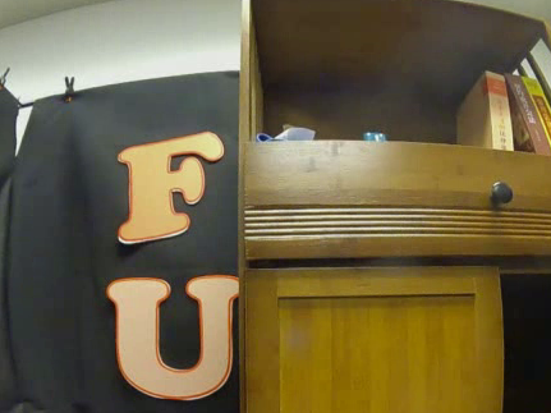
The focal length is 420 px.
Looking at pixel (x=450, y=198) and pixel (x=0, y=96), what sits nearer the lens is pixel (x=450, y=198).
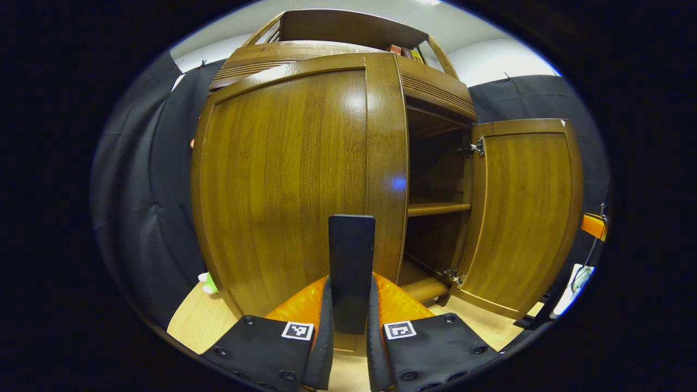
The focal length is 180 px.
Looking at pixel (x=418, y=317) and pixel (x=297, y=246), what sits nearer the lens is pixel (x=418, y=317).
